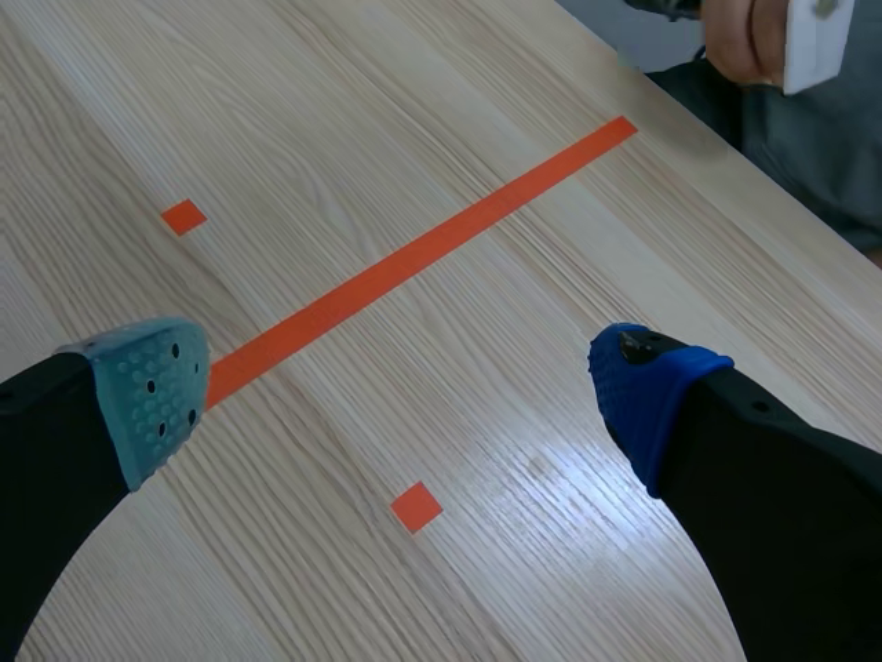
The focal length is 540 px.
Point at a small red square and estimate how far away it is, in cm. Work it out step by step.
Position in the image: (415, 506)
Edge pixels: (404, 492), (428, 522)
Span in pixels = sqrt((428 - 404)^2 + (522 - 492)^2) = 38 px
Actual span ≈ 1.9 cm
Depth = focal length * actual span / span in pixels = 540 * 1.9 / 38 = 27.0 cm
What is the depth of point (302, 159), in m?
0.365
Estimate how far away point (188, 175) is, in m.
0.340
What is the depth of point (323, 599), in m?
0.250
